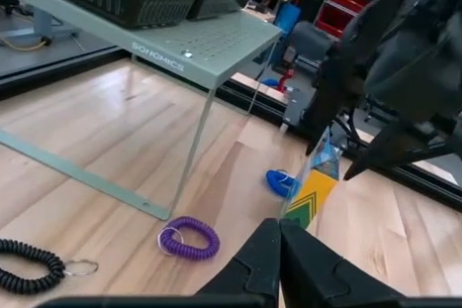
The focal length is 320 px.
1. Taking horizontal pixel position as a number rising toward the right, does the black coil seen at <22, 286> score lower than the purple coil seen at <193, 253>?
yes
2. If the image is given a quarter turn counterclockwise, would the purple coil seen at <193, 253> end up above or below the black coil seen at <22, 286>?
above
